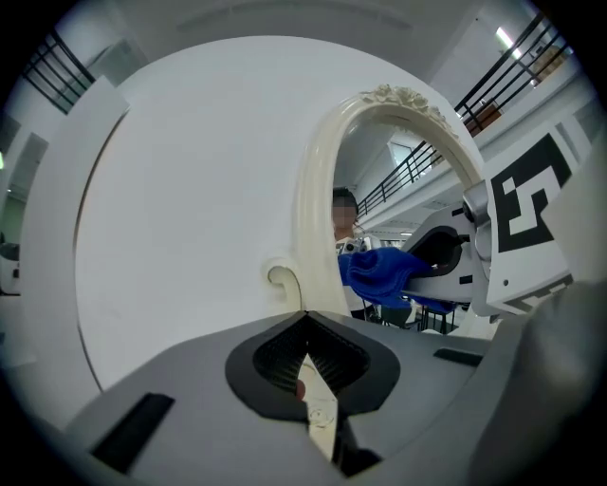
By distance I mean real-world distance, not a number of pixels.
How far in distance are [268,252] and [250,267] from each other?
0.090 feet

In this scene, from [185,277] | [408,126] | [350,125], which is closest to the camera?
[185,277]

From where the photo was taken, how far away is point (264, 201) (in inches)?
6.74

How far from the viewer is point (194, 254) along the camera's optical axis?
0.516ft

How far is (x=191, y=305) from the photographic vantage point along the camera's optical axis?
0.149 metres

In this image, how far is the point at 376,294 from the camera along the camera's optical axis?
0.441 ft

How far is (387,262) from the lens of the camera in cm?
13.0

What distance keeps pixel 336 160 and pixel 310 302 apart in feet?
0.618

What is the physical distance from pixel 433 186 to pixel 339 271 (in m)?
3.460

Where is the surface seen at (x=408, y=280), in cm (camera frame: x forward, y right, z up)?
(13.1, 11.0, -4.2)

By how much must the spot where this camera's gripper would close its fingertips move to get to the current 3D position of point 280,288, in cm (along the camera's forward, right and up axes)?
(4.9, -3.7, -0.1)

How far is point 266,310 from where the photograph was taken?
0.512 ft

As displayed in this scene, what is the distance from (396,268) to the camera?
130 mm

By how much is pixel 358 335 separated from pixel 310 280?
0.093m

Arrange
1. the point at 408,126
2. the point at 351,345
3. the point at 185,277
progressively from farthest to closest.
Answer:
the point at 408,126
the point at 185,277
the point at 351,345

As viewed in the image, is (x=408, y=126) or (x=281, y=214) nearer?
(x=281, y=214)

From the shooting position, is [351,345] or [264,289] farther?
[264,289]

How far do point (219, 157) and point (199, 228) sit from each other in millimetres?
109

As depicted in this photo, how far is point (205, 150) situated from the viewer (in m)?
0.177

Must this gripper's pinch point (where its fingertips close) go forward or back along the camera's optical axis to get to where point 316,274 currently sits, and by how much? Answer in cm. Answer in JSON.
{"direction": "forward", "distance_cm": 5.0}

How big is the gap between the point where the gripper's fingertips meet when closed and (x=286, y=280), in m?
0.057

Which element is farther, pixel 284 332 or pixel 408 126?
pixel 408 126

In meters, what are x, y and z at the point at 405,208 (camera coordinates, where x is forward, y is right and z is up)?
(3.233, 2.600, 0.842)

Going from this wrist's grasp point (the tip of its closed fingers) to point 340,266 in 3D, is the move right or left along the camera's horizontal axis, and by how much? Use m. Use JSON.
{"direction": "right", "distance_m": 0.037}

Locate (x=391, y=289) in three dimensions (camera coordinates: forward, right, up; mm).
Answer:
(125, 85, -48)

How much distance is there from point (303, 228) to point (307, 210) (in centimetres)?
2.3

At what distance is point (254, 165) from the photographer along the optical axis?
6.95 inches
